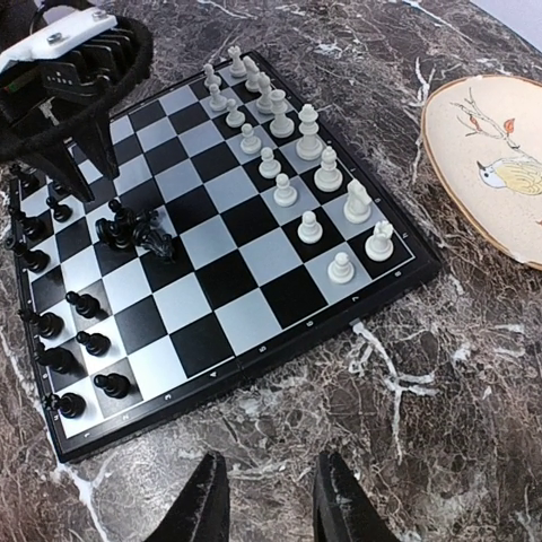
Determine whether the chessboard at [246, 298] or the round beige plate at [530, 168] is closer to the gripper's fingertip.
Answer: Of the round beige plate and the chessboard, the fingertips are closer to the chessboard.
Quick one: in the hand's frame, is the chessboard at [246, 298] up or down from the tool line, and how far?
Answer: The TCP, moving up or down in the end effector's frame to center on the chessboard at [246, 298], needs to go 31 mm down.
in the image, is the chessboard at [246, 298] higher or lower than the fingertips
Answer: In the image, the chessboard at [246, 298] appears higher than the fingertips.
